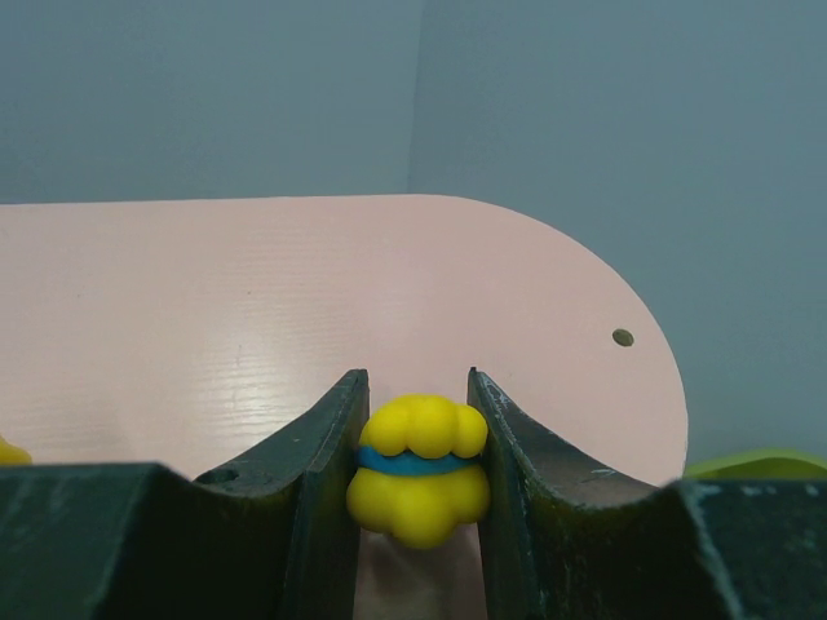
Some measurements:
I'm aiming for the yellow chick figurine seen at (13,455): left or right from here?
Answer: left
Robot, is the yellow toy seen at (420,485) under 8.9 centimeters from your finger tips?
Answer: yes
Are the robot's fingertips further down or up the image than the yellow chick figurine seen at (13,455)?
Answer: up
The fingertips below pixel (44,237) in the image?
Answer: yes
